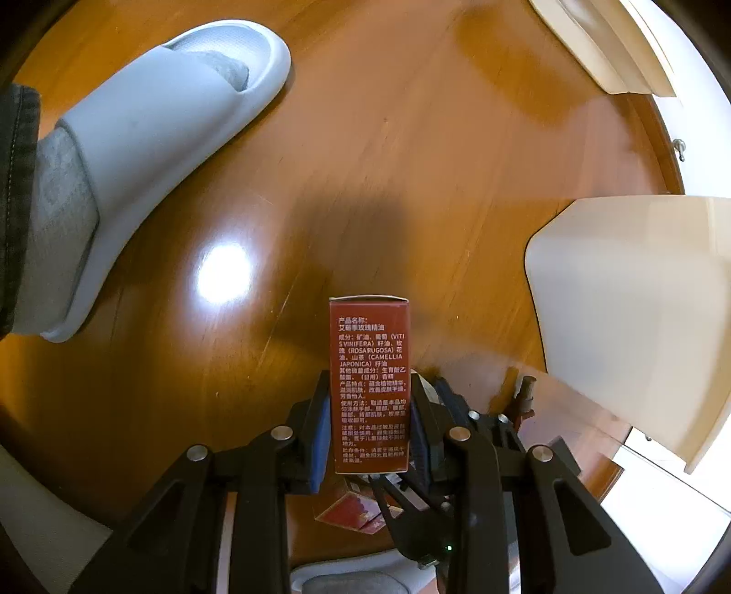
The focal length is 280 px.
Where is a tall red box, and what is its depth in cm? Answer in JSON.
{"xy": [370, 365], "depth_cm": 9.8}
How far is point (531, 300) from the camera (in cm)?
28.5
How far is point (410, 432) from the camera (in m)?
0.09
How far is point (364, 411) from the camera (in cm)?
9.6
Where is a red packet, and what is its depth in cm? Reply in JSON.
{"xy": [356, 511], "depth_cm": 26.3}
